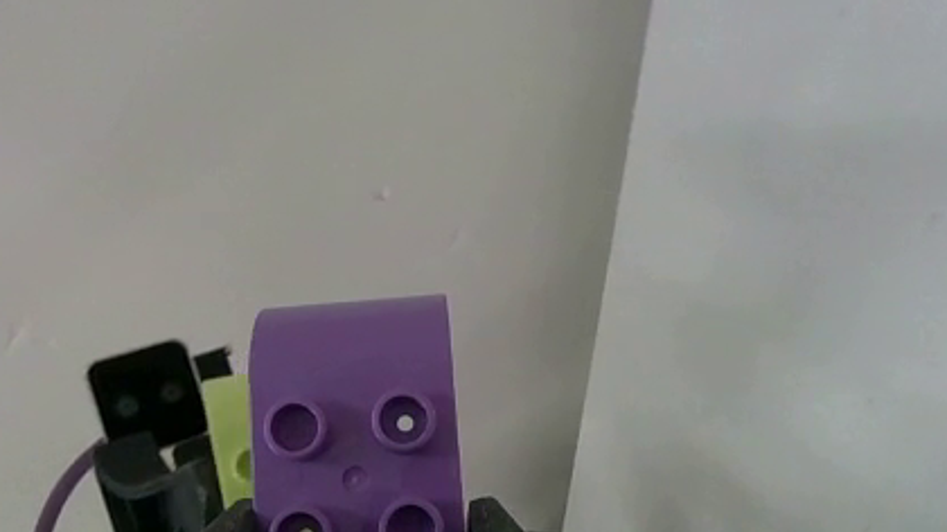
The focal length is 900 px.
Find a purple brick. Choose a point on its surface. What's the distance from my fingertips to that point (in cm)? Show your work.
Where the fingertips would meet: pixel (372, 514), depth: about 14.9 cm
Purple brick: pixel (350, 379), depth: about 13.4 cm
Forward = object depth - fingertip depth = 13.4 - 14.9 = -1.5 cm
Right of the fingertips: about -0.3 cm
Down from the fingertips: about -2.2 cm
Distance = sqrt(forward^2 + right^2 + down^2) = sqrt((-1.5)^2 + (-0.3)^2 + (-2.2)^2) = 2.7 cm
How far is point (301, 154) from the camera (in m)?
0.672
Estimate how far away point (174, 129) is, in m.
0.657
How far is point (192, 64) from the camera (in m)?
0.644
